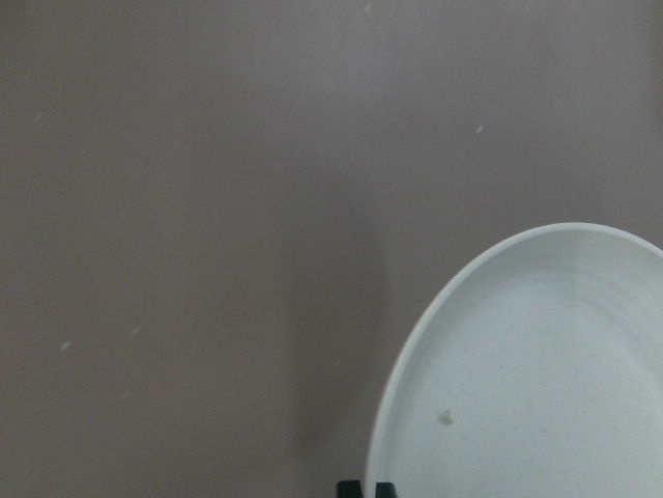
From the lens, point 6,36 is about nine inches away.
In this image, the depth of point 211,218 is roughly ten inches.
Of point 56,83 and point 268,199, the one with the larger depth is point 268,199.
